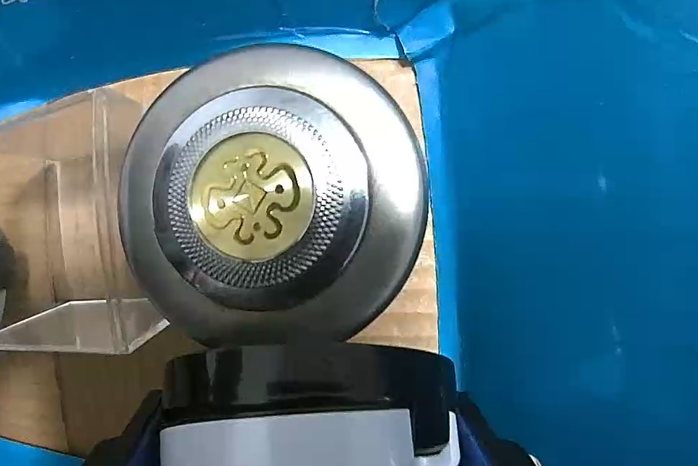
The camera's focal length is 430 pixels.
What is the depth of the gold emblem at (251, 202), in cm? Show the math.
True size ≈ 2.5 cm
Endpoints: (251, 133), (251, 260)
Size in the image = 260 − 133 = 127 px
Depth = focal length × true size / size in the image = 430 × 2.5 / 127 = 8.5 cm
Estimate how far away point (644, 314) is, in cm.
7.2
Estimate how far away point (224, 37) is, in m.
0.127
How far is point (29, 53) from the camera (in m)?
0.118
